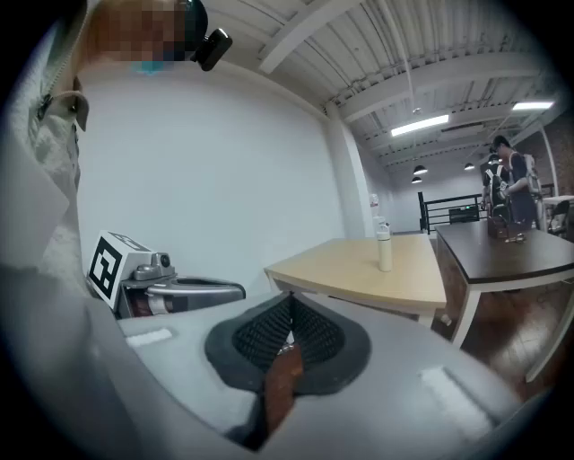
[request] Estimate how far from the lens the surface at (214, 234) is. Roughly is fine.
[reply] roughly 31 inches
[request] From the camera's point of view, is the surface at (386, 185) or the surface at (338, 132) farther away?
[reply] the surface at (386, 185)
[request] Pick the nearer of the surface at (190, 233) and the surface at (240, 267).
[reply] the surface at (190, 233)
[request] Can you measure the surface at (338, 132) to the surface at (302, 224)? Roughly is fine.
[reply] roughly 59 inches
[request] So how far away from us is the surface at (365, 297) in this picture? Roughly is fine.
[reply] roughly 17 inches
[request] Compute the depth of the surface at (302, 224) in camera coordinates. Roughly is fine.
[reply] roughly 51 inches
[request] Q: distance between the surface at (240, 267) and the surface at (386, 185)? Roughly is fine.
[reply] roughly 188 inches
